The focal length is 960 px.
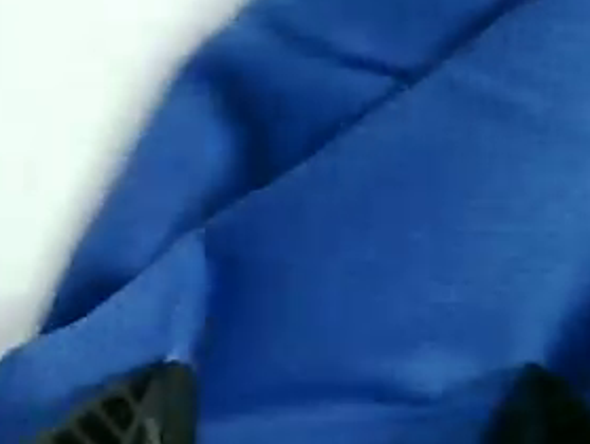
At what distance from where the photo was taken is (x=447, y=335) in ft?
0.380

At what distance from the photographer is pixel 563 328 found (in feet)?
0.390

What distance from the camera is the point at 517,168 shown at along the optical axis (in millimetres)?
113

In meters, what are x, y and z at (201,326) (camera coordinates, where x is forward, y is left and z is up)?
(0.119, 0.012, -0.013)

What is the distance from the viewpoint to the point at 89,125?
0.390 ft

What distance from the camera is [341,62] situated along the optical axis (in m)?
0.117

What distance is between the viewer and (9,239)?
4.85 inches

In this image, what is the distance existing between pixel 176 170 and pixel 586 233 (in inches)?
1.93

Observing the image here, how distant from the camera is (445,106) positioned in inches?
4.43

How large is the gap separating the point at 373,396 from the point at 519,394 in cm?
1.7

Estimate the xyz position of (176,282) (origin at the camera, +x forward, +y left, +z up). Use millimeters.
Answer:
(116, 14, -7)

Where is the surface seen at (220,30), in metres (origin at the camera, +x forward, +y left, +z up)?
(0.117, 0.009, 0.023)

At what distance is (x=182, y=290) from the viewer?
0.384 feet

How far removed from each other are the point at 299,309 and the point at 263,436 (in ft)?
0.056

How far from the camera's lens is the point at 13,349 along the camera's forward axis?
0.117 meters

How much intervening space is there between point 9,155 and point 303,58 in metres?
0.039
